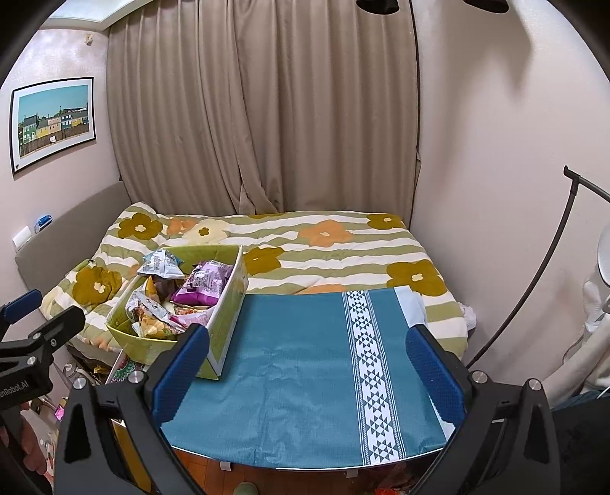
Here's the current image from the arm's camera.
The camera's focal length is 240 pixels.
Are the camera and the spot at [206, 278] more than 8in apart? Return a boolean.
True
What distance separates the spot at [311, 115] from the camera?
About 122.9cm.
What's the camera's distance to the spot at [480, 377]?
It's 6.7cm away.
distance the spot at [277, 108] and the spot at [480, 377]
149.3cm or so.
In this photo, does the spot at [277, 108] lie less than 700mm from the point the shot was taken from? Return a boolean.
False
